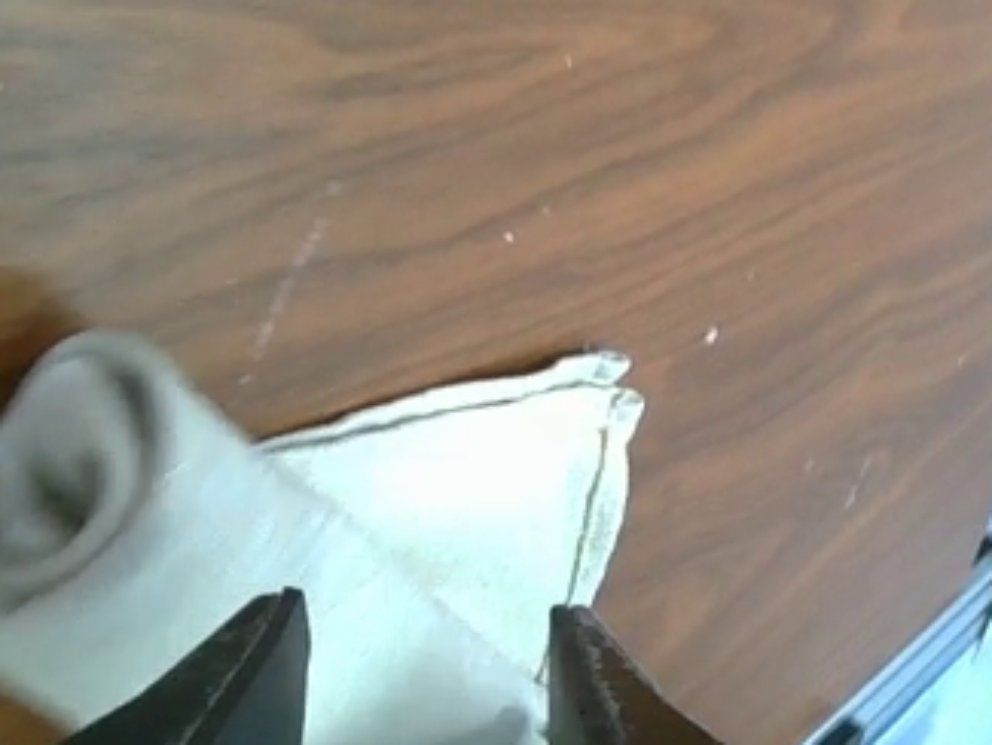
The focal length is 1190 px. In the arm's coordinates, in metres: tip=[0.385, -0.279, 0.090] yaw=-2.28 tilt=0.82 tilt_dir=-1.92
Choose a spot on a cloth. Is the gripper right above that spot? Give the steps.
Cloth: pixel (441, 517)
Going straight down, the gripper lands at: (167, 435)
Gap right in the image: about 0.074 m
Gap up in the image: about -0.067 m
Image right, in the arm's axes = (cos(yaw), sin(yaw)) = (cos(-2.28), sin(-2.28)) = (-0.651, -0.759)
Image up, in the arm's axes = (-sin(yaw), cos(yaw)) = (0.759, -0.651)
Move = gap right * image right + gap up * image up = 0.074 * (-0.651, -0.759) + (-0.067) * (0.759, -0.651) = (-0.099, -0.013) m
New position = tip + move = (0.385, -0.279) + (-0.099, -0.013) = (0.286, -0.292) m
Distance to move = sqrt((-0.099)^2 + (-0.013)^2) = 0.100 m
Lined up (within 0.02 m)? 0.100 >= 0.02, so no
